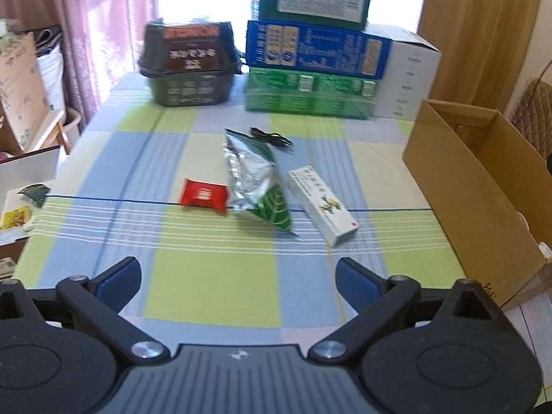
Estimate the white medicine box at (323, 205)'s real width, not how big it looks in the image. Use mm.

The white medicine box at (323, 205) is approximately 46 millimeters in width.

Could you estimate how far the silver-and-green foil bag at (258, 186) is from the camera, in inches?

The silver-and-green foil bag at (258, 186) sits 15.8 inches from the camera.

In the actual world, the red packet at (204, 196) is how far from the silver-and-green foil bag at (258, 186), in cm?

The estimated distance from the silver-and-green foil bag at (258, 186) to the red packet at (204, 196) is 7.3 centimeters.

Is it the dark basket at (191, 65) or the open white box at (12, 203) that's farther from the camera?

Of the dark basket at (191, 65) and the open white box at (12, 203), the more remote from the camera is the open white box.

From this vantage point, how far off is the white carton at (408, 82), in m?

The estimated depth of the white carton at (408, 82) from the camera is 0.564 meters.

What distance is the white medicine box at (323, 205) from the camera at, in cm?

In camera coordinates, the white medicine box at (323, 205) has a depth of 40.2 centimeters.

